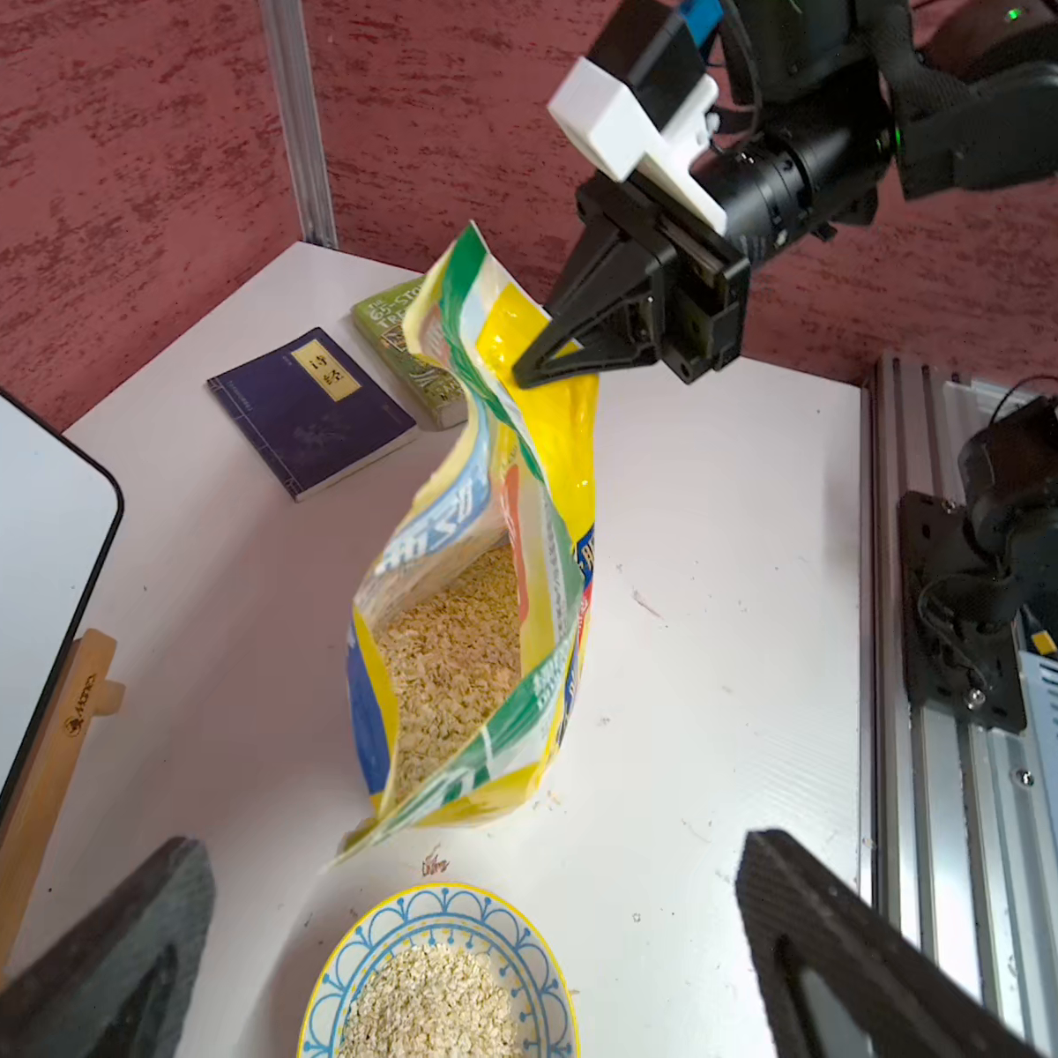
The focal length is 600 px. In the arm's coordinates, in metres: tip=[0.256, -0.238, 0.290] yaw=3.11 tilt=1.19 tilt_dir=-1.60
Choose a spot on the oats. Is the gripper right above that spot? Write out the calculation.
Oats: pixel (435, 1001)
Where the gripper would land: (471, 1004)
Gap right in the picture: about -0.018 m
Gap up in the picture: about 0.000 m
Picture right, in the arm's axes = (cos(yaw), sin(yaw)) = (cos(3.11), sin(3.11)) = (-1.000, 0.032)
Picture up, in the arm's axes = (-sin(yaw), cos(yaw)) = (-0.032, -1.000)
Move = gap right * picture right + gap up * picture up = -0.018 * (-1.000, 0.032) + 0.000 * (-0.032, -1.000) = (0.018, -0.001) m
New position = tip + move = (0.256, -0.238) + (0.018, -0.001) = (0.274, -0.239) m
Length of the move = sqrt(0.018^2 + (-0.001)^2) = 0.018 m
Lined up (within 0.02 m)? 0.018 < 0.02, so yes
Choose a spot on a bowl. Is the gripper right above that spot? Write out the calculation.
Bowl: pixel (368, 933)
Where the gripper would land: (471, 1004)
Gap right in the picture: about -0.051 m
Gap up in the picture: about 0.024 m
Picture right, in the arm's axes = (cos(yaw), sin(yaw)) = (cos(3.11), sin(3.11)) = (-1.000, 0.032)
Picture up, in the arm's axes = (-sin(yaw), cos(yaw)) = (-0.032, -1.000)
Move = gap right * picture right + gap up * picture up = -0.051 * (-1.000, 0.032) + 0.024 * (-0.032, -1.000) = (0.050, -0.026) m
New position = tip + move = (0.256, -0.238) + (0.050, -0.026) = (0.306, -0.264) m
Length of the move = sqrt(0.050^2 + (-0.026)^2) = 0.056 m
Lined up (within 0.02 m)? 0.056 >= 0.02, so no
